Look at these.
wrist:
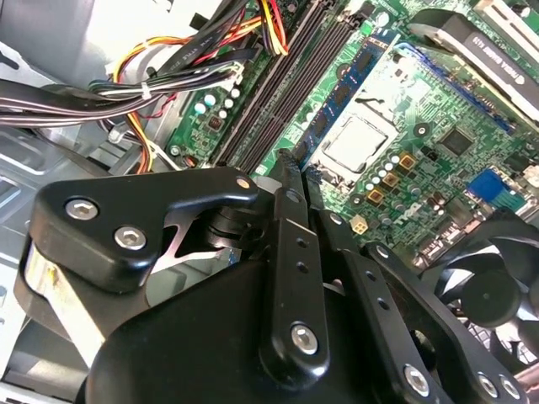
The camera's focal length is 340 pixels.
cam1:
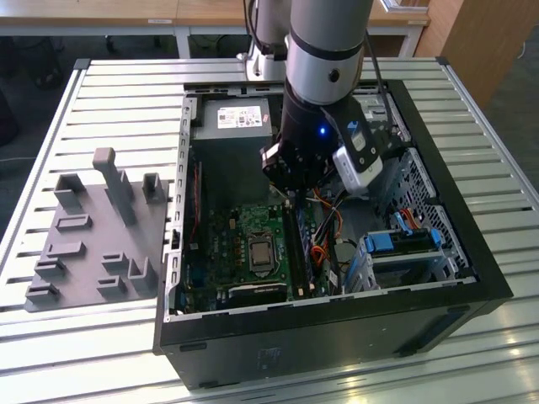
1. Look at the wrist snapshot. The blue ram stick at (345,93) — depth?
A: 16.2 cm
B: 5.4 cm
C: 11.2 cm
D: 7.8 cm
A
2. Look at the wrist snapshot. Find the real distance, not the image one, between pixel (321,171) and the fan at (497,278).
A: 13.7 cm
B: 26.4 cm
A
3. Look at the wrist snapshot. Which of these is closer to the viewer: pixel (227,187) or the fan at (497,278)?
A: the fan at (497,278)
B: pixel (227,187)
B
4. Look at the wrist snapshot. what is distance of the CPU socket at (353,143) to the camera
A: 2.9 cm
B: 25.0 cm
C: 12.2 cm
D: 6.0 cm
B
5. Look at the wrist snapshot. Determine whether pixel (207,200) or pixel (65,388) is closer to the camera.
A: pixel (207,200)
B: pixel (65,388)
A
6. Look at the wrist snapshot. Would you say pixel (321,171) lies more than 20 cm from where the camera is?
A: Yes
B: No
A
